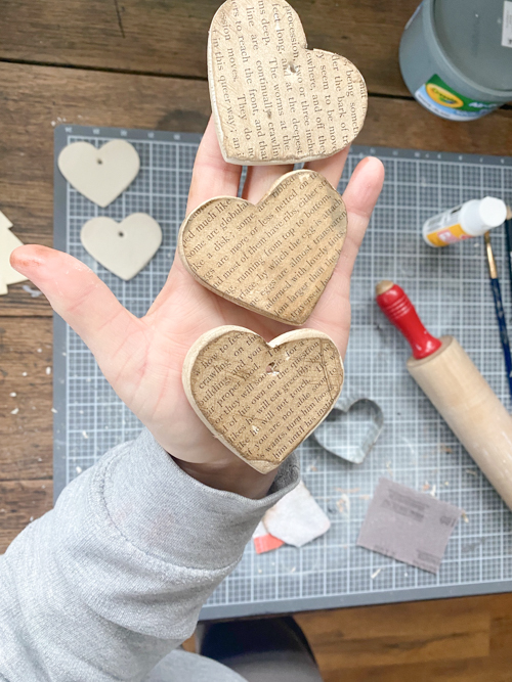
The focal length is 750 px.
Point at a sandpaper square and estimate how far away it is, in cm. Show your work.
Location: (408, 526)
Endpoints: (368, 510), (448, 540)
Apparent span = √((448 − 368)² + (540 − 510)²) = 85 px
Actual span ≈ 8.3 cm
Depth = focal length × actual span / apparent span = 750 × 8.3 / 85 = 73.2 cm
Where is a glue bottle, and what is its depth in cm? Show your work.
Location: (464, 221)
Endpoints: (423, 236), (506, 206)
Apparent span = √((506 − 423)² + (236 − 206)²) = 88 px
Actual span ≈ 8.0 cm
Depth = focal length × actual span / apparent span = 750 × 8.0 / 88 = 68.2 cm
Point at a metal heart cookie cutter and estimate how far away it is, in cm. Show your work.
Location: (351, 427)
Endpoints: (330, 452), (375, 402)
Apparent span = √((375 − 330)² + (452 − 402)²) = 67 px
Actual span ≈ 6.4 cm
Depth = focal length × actual span / apparent span = 750 × 6.4 / 67 = 71.6 cm
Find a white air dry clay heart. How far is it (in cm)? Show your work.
Location: (99, 169)
Endpoints: (58, 168), (138, 169)
Apparent span = √((138 − 58)² + (169 − 168)²) = 80 px
Actual span ≈ 7.2 cm
Depth = focal length × actual span / apparent span = 750 × 7.2 / 80 = 67.5 cm
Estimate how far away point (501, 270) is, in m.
0.755
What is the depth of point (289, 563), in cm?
71.7
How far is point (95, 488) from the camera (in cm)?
52.1
